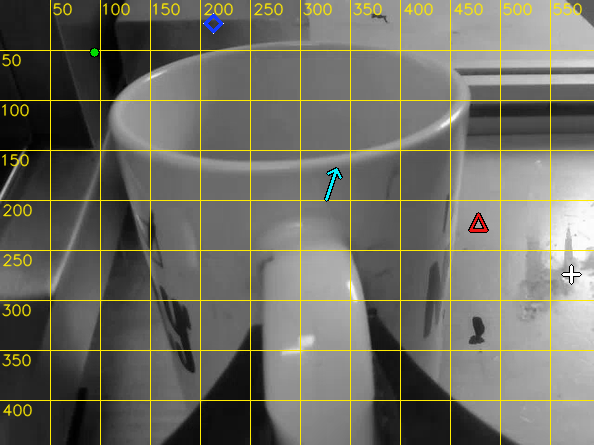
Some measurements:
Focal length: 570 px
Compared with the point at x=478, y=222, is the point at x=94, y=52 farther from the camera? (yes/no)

No

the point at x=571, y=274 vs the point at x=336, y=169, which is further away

point at x=571, y=274

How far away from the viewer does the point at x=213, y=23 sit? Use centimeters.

22.6

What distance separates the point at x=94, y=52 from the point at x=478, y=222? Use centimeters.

17.6

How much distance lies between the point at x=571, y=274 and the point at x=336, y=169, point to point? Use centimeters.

16.9

